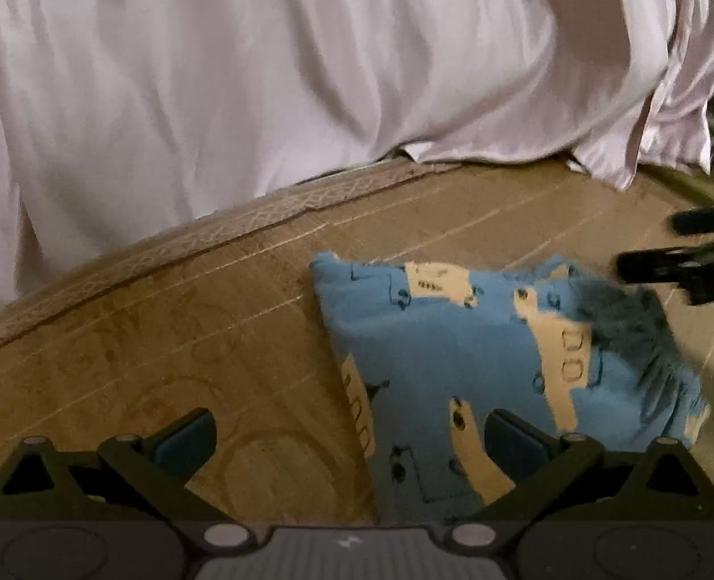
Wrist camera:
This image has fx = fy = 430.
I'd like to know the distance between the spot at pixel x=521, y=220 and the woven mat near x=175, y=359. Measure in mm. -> 329 millimetres.
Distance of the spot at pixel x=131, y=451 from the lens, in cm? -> 8 centimetres.
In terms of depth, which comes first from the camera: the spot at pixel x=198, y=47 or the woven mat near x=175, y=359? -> The woven mat near x=175, y=359.
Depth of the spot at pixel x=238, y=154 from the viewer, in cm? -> 38 centimetres.
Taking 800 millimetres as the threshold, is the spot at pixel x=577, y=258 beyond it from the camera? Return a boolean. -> False
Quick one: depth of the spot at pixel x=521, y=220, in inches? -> 15 inches.
